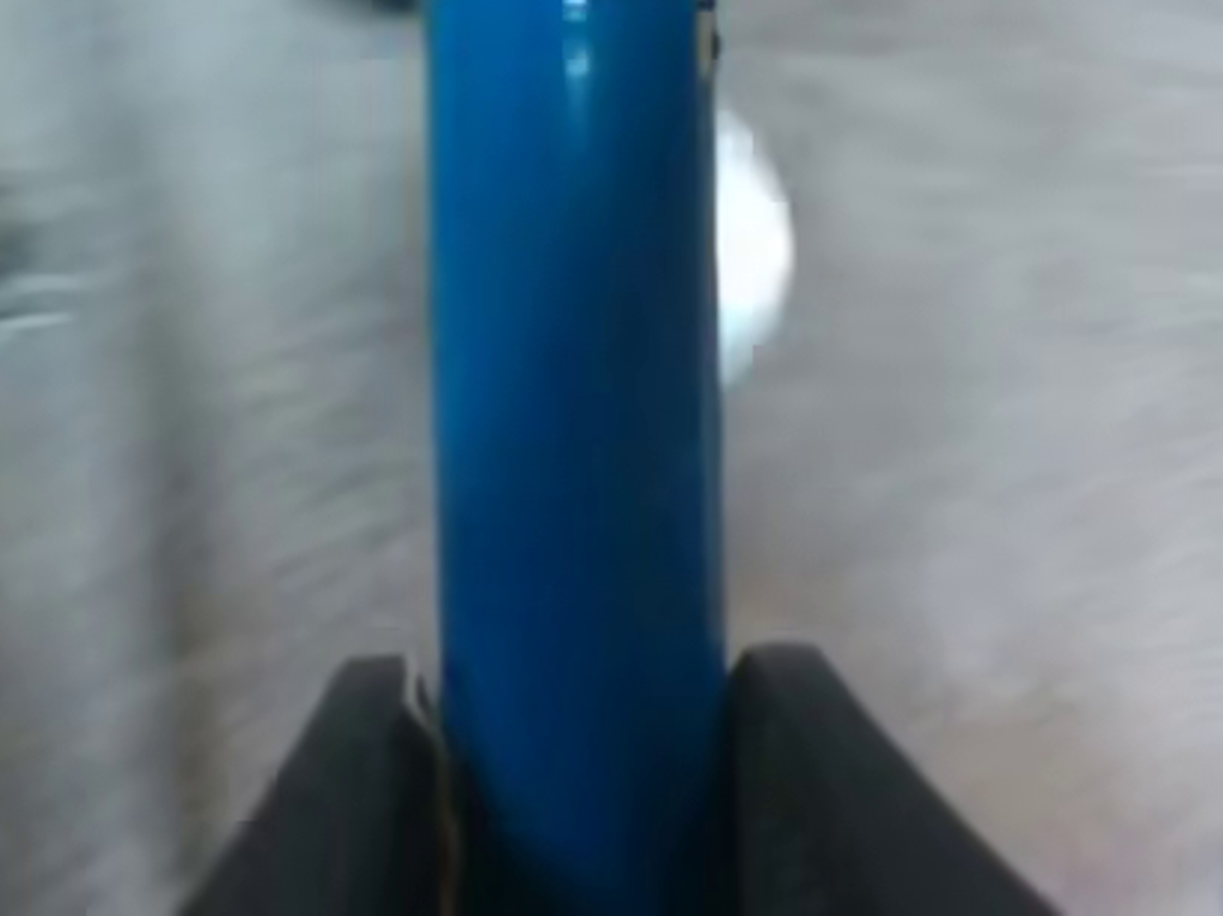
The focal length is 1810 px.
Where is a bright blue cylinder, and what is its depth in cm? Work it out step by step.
Pixel: (569, 55)
Endpoints: (438, 435), (718, 430)
Apparent size = √((718 - 438)² + (435 - 430)²) = 280 px
Physical size ≈ 1.3 cm
Depth = focal length × physical size / apparent size = 1810 × 1.3 / 280 = 8.4 cm
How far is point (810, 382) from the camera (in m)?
0.24
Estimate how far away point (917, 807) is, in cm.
7.2
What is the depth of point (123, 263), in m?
0.25
